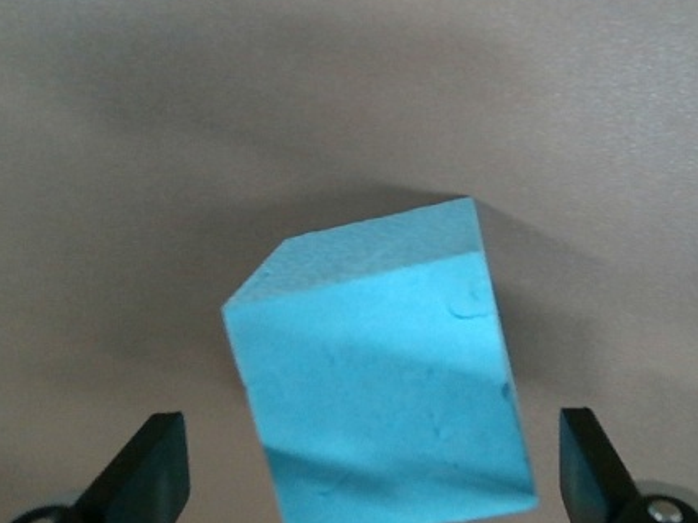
Taken left-right from the claw, the light blue foam cube located at <382, 366> is located 0.3 centimetres right.
The camera's distance to the light blue foam cube located at <382, 366> comes out to 12.9 centimetres.
